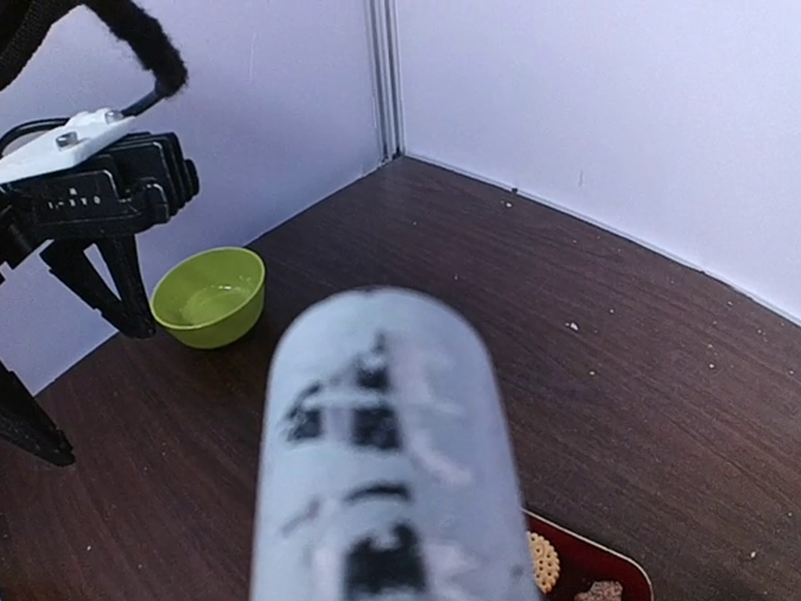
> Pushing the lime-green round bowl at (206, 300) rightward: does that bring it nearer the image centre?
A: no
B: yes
B
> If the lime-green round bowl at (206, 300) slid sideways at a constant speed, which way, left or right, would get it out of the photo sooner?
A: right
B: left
B
